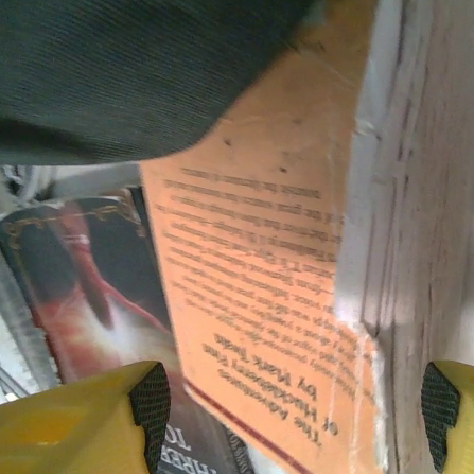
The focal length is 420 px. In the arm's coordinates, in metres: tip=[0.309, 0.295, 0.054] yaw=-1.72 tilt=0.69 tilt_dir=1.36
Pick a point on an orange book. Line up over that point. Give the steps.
Orange book: pixel (262, 251)
Going straight down, the gripper lands at: (338, 343)
Gap right in the image ≈ -0.025 m
Gap up in the image ≈ 0.017 m
Image right, in the arm's axes = (cos(yaw), sin(yaw)) = (cos(-1.72), sin(-1.72)) = (-0.149, -0.989)
Image up, in the arm's axes = (-sin(yaw), cos(yaw)) = (0.989, -0.149)
Move = gap right · image right + gap up · image up = -0.025 · (-0.149, -0.989) + 0.017 · (0.989, -0.149) = (0.021, 0.022) m
New position = tip + move = (0.309, 0.295) + (0.021, 0.022) = (0.330, 0.317) m
Length of the move = √(0.021² + 0.022²) = 0.030 m
Lined up before the move (within 0.02 m)? 0.030 ≥ 0.02, so no
